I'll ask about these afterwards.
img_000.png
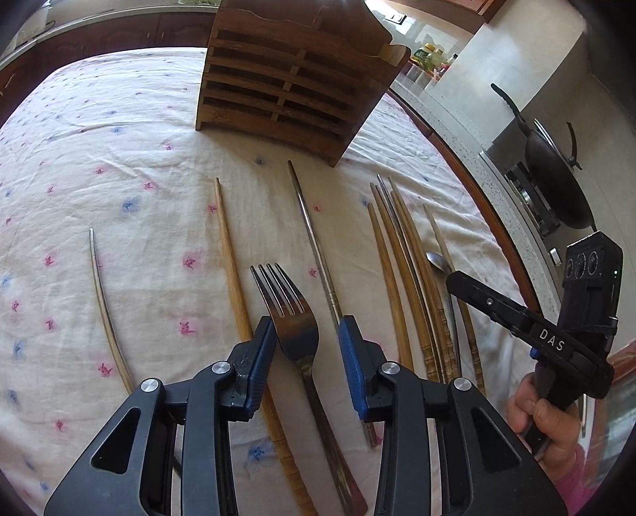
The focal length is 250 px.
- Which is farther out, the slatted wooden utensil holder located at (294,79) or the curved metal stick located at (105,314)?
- The slatted wooden utensil holder.
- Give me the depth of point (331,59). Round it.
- 0.14 metres.
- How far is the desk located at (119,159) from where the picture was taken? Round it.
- 0.13 metres.
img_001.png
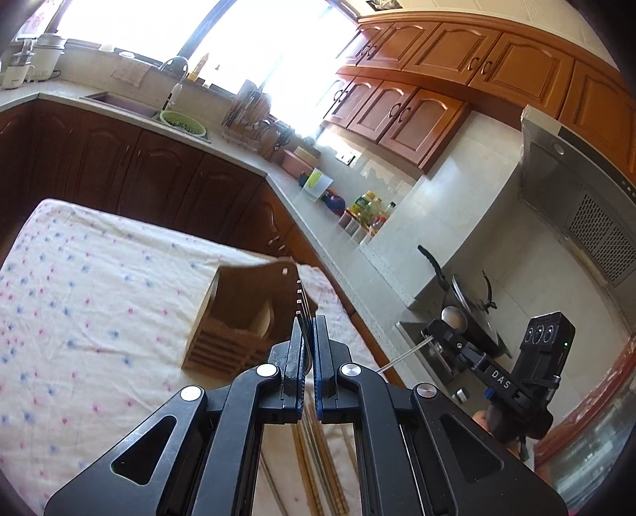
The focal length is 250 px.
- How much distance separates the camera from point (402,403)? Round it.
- 0.07 metres.
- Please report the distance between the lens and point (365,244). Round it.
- 1.08 metres.
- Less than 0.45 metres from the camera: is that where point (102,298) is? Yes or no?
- Yes.
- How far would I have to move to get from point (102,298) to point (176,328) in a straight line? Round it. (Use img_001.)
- 0.13 metres.
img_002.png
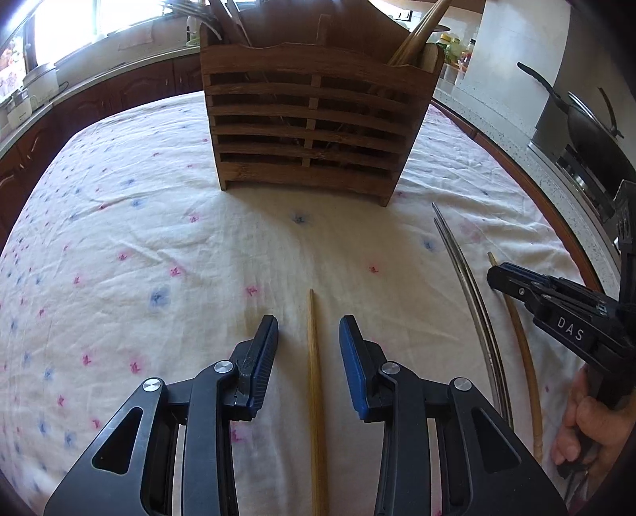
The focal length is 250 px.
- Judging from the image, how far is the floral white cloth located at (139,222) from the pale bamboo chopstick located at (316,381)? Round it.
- 0.17 metres.
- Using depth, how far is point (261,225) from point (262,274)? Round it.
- 0.04 metres.
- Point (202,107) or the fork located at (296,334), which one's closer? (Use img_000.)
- The fork located at (296,334).
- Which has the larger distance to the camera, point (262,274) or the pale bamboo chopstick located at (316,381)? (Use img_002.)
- Point (262,274).
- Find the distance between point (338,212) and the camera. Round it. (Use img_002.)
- 0.18 metres.
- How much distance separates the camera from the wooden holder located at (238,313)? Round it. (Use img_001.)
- 0.30 metres.
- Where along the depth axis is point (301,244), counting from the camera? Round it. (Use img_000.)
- 0.16 metres.
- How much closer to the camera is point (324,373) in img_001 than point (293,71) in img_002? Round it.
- 0.03 metres.
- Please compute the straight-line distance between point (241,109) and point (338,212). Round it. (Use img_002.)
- 0.10 metres.
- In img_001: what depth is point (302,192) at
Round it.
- 1.35 metres.
